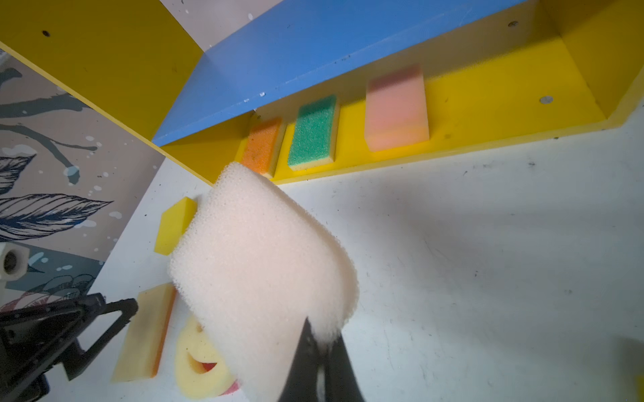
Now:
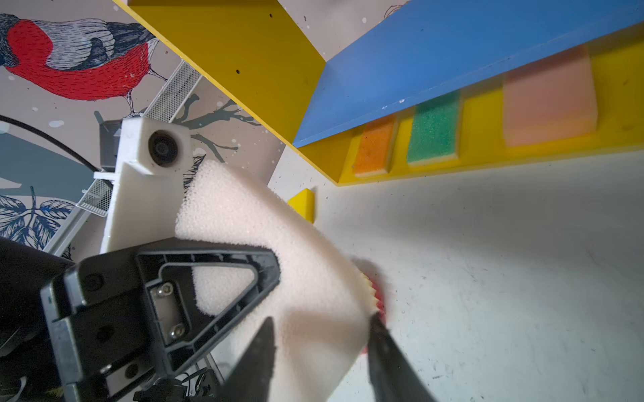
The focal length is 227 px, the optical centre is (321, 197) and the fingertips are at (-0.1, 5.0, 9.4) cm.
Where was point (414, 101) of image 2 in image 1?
[274, 95]
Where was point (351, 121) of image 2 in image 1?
[213, 115]
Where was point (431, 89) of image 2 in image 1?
[288, 82]
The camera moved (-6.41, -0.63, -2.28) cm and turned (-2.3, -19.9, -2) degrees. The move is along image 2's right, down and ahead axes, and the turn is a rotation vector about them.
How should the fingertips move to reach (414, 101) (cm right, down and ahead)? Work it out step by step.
In image 1: (274, 95)
Lens distortion: small
Without the rotation = (274, 95) rotated by (2.3, 19.9, 2) degrees = (357, 84)
Shift in x = 357 - 414 = -57 px
Pixels from centre = 357 - 321 = 36 px
Depth = (focal length * move right - pixels from centre * move ahead) / shift = (227 * (-6.41) - 36 * (-2.28)) / (-57) = (-1455.07 - (-82.08)) / (-57) = -1372.99 / (-57) = 24.1 cm
Right of the camera ~ 10.0 cm
Down from the camera ~ -9.7 cm
Offset = (right, down, depth) - fingertips = (10.0, -9.7, 24.1) - (-0.1, 5.0, 9.4) = (10.1, -14.7, 14.7) cm
Between the fingers? no
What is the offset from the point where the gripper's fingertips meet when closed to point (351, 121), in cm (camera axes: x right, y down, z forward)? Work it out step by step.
In image 1: (213, 115)
Lens distortion: small
Without the rotation = (213, 115) rotated by (2.3, 19.9, 2) degrees = (301, 110)
Shift in x = 301 - 351 = -50 px
Pixels from centre = 301 - 321 = -20 px
Depth = (focal length * move right - pixels from centre * move ahead) / shift = (227 * (-6.41) - (-20) * (-2.28)) / (-50) = (-1455.07 - 45.6) / (-50) = -1500.67 / (-50) = 30.0 cm
Right of the camera ~ 4.0 cm
Down from the camera ~ -9.5 cm
Offset = (right, down, depth) - fingertips = (4.0, -9.5, 30.0) - (-0.1, 5.0, 9.4) = (4.1, -14.5, 20.6) cm
Between the fingers? no
